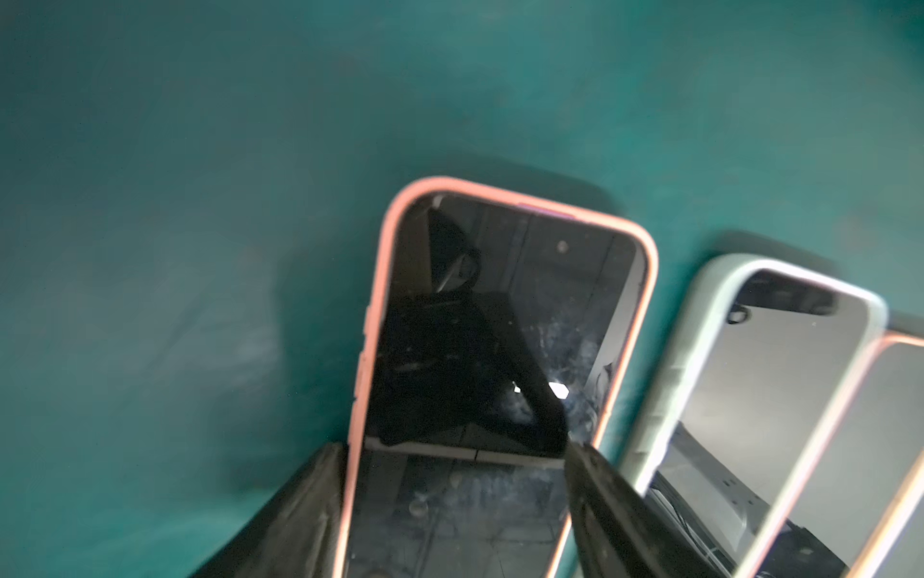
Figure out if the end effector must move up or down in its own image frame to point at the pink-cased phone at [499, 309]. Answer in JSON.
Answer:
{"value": "up"}
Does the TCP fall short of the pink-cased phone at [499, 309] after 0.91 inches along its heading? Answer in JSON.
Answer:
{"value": false}
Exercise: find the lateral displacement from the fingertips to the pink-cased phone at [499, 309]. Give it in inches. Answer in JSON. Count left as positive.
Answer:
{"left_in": -0.4}
